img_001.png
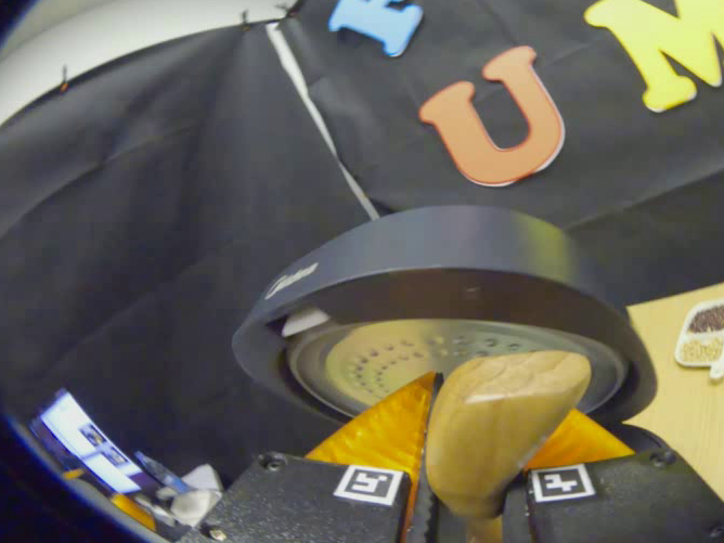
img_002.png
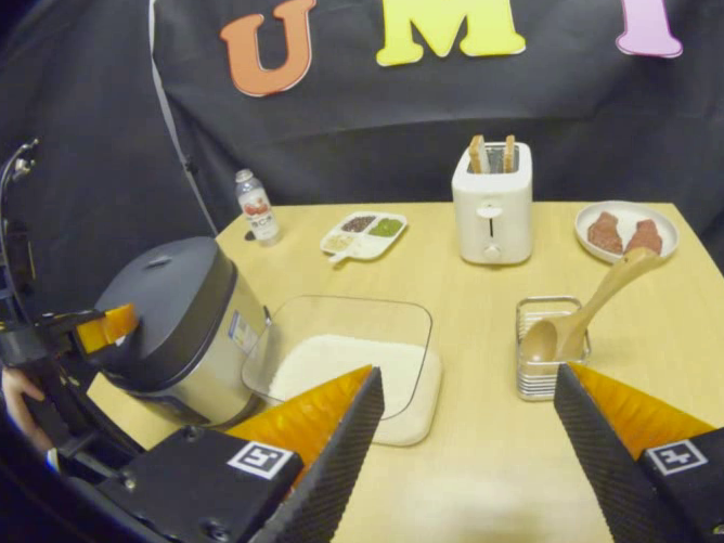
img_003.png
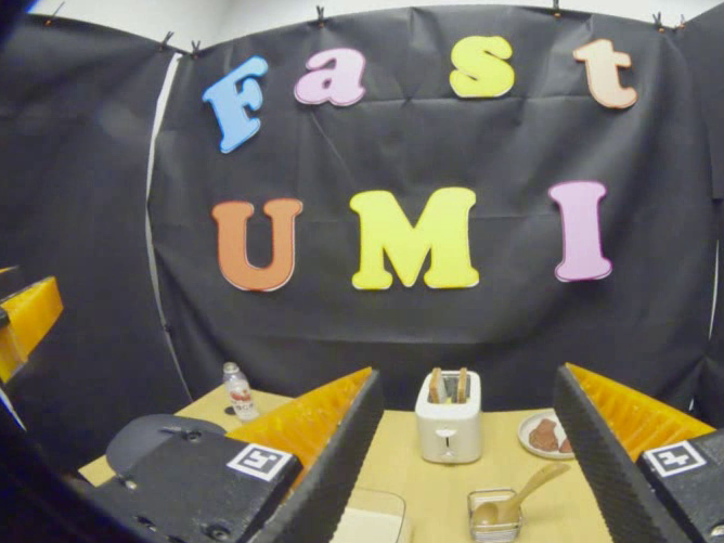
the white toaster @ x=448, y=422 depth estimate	59.1 centimetres.
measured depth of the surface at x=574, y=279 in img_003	82.3 centimetres.
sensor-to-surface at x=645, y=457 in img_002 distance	5.4 centimetres.
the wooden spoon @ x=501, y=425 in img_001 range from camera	6.2 centimetres.
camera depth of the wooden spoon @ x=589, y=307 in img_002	27.4 centimetres.
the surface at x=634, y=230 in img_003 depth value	75.9 centimetres.
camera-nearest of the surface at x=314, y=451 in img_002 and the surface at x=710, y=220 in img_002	The surface at x=314, y=451 in img_002.
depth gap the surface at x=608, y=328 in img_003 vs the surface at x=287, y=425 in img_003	68.8 centimetres.
